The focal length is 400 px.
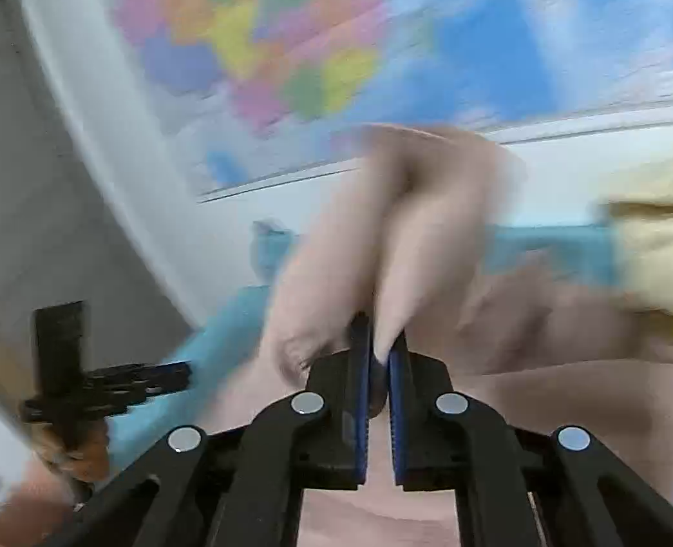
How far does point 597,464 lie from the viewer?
0.055 meters

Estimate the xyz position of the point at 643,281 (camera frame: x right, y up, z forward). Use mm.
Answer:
(189, -11, 192)

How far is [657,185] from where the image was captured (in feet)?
0.587

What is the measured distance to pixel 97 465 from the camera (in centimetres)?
31.1

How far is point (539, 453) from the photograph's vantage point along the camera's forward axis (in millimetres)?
66

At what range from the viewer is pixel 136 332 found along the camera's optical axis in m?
1.451

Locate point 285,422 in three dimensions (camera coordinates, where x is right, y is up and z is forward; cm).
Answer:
(-1.0, -3.0, 7.5)

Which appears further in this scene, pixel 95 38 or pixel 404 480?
pixel 95 38

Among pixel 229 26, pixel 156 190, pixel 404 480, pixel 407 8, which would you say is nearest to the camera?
pixel 404 480

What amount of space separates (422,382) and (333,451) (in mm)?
28

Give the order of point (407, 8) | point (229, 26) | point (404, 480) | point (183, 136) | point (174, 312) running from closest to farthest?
point (404, 480)
point (407, 8)
point (229, 26)
point (183, 136)
point (174, 312)

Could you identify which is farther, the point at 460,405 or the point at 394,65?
the point at 394,65

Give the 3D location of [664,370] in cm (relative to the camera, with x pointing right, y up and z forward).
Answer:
(18.7, -6.4, 16.7)

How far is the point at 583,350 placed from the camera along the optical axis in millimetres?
222

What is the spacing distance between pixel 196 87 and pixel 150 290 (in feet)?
3.579

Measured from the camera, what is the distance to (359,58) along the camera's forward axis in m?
0.378

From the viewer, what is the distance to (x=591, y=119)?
0.869 ft

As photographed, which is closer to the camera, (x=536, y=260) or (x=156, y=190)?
(x=536, y=260)

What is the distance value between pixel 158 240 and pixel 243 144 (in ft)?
3.182

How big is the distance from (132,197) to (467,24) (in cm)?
138.0

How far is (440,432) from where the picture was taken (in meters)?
0.073

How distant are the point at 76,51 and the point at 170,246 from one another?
0.774m

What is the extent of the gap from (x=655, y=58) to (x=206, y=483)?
0.354 m
